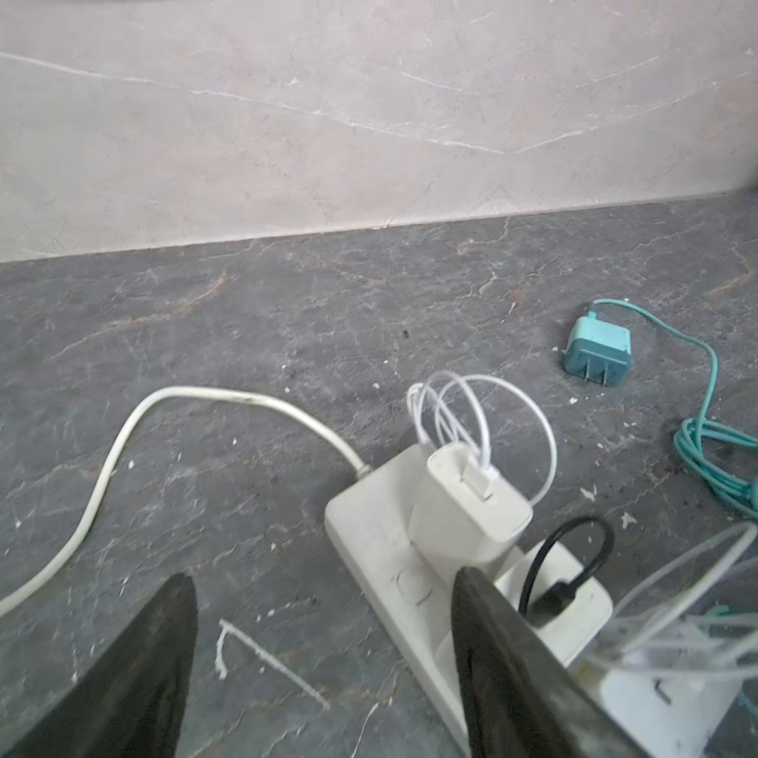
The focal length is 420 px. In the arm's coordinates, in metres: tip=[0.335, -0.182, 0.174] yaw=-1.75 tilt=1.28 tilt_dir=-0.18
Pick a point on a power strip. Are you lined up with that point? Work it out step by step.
Power strip: at (408, 593)
Spot straight below the gripper: (327, 731)
Error right in the picture ≈ 0.042 m
Error up in the picture ≈ 0.047 m
Picture right, in the arm's axes = (cos(yaw), sin(yaw)) = (cos(-1.75), sin(-1.75)) = (-0.178, -0.984)
Picture up, in the arm's axes = (-sin(yaw), cos(yaw)) = (0.984, -0.178)
Move = error right × picture right + error up × picture up = 0.042 × (-0.178, -0.984) + 0.047 × (0.984, -0.178) = (0.039, -0.050) m
Target = tip + move = (0.335, -0.182) + (0.039, -0.050) = (0.374, -0.232) m
Distance to move = √(0.039² + (-0.050)²) = 0.063 m
Lined up (within 0.02 m)? 0.063 ≥ 0.02, so no
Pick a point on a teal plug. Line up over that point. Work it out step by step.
Teal plug: at (597, 348)
Spot straight below the gripper: (327, 731)
Error right in the picture ≈ 0.215 m
Error up in the picture ≈ 0.211 m
Picture right, in the arm's axes = (cos(yaw), sin(yaw)) = (cos(-1.75), sin(-1.75)) = (-0.178, -0.984)
Picture up, in the arm's axes = (-sin(yaw), cos(yaw)) = (0.984, -0.178)
Move = error right × picture right + error up × picture up = 0.215 × (-0.178, -0.984) + 0.211 × (0.984, -0.178) = (0.169, -0.249) m
Target = tip + move = (0.335, -0.182) + (0.169, -0.249) = (0.504, -0.431) m
Distance to move = √(0.169² + (-0.249)²) = 0.301 m
Lined up to begin with (within 0.02 m)? 0.301 ≥ 0.02, so no
